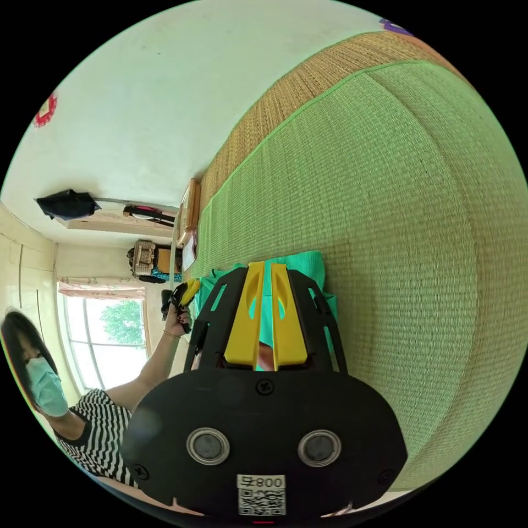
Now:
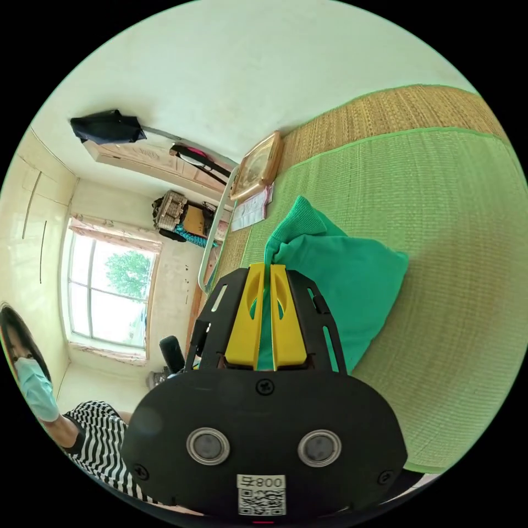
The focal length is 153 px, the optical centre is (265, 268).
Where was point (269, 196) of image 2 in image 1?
[195, 239]
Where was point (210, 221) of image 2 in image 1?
[181, 258]
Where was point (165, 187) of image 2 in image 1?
[133, 238]
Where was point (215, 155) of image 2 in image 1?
[160, 207]
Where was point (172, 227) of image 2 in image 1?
[149, 272]
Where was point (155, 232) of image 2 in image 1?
[136, 280]
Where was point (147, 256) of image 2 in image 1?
[137, 303]
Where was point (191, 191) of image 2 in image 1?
[156, 236]
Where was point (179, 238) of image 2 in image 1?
[158, 280]
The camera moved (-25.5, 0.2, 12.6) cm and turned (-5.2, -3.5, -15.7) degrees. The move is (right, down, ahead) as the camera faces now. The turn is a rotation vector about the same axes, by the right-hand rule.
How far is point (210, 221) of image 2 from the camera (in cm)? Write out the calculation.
Same point in image 1: (181, 258)
Lens distortion: too large to triangulate
Depth ≈ 198.3 cm
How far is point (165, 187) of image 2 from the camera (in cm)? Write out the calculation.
Same point in image 1: (133, 238)
Lens distortion: too large to triangulate
Depth ≈ 153.4 cm
